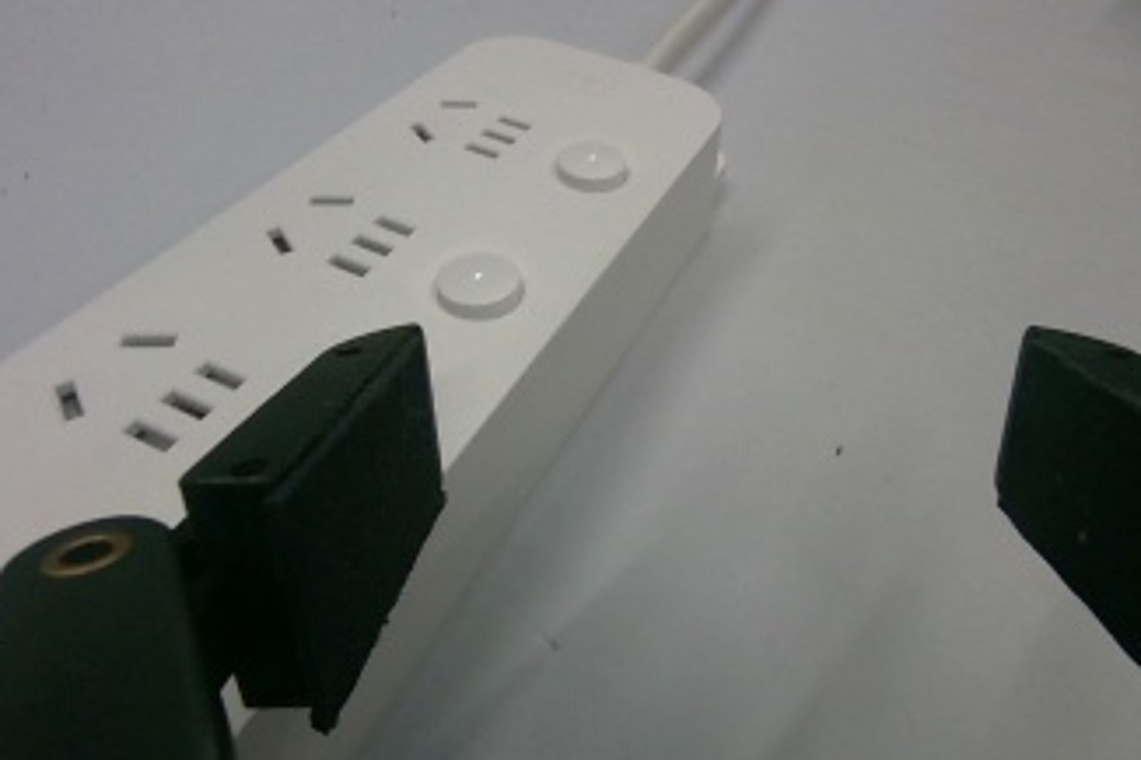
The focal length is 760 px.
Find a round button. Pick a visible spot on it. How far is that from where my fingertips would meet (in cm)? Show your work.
Where the fingertips would meet: at (698, 373), depth ≈ 10.8 cm
Round button: at (481, 288), depth ≈ 12.7 cm
Ahead = object depth - fingertip depth = 12.7 - 10.8 = 1.9 cm
Right of the fingertips ≈ -3.6 cm
Down from the fingertips ≈ -1.5 cm
Straight-line distance = sqrt(ahead^2 + right^2 + down^2) = sqrt(1.9^2 + (-3.6)^2 + (-1.5)^2) = 4.3 cm
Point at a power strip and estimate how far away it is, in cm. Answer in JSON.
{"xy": [491, 218], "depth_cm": 14.3}
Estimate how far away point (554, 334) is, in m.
0.13
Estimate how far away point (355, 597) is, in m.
0.07
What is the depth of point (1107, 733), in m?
0.12
